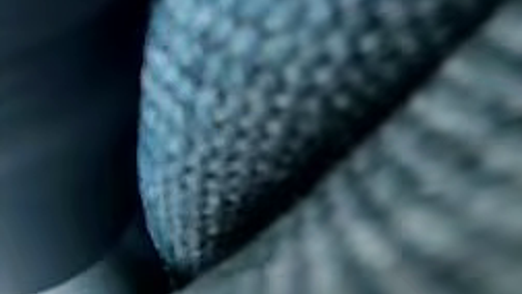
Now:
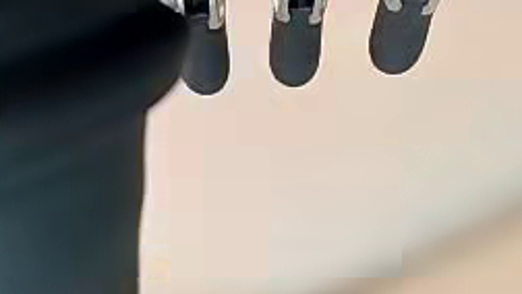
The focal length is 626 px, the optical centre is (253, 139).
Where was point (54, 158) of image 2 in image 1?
on the gripper
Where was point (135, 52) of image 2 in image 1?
on the gripper
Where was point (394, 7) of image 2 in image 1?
moved
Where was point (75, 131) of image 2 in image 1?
on the gripper
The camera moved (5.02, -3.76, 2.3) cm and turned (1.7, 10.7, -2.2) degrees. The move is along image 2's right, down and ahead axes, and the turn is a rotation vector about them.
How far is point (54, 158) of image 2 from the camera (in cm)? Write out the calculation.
In image 1: it moves with the camera, so can't triangulate
Depth by eye ≈ 5.5 cm
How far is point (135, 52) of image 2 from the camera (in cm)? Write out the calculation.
In image 1: it moves with the camera, so can't triangulate
Depth by eye ≈ 5.7 cm
